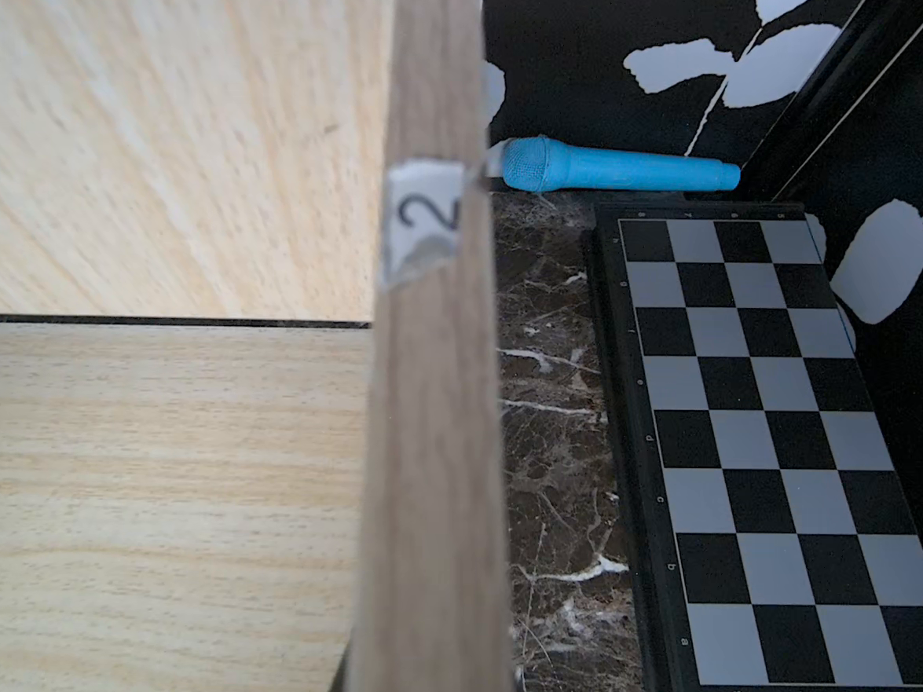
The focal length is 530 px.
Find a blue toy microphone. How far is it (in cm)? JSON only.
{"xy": [543, 163], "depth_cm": 48.3}
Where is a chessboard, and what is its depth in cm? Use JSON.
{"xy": [794, 622], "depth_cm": 32.4}
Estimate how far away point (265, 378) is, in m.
0.175
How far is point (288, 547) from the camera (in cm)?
15.5
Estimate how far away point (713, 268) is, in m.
0.428
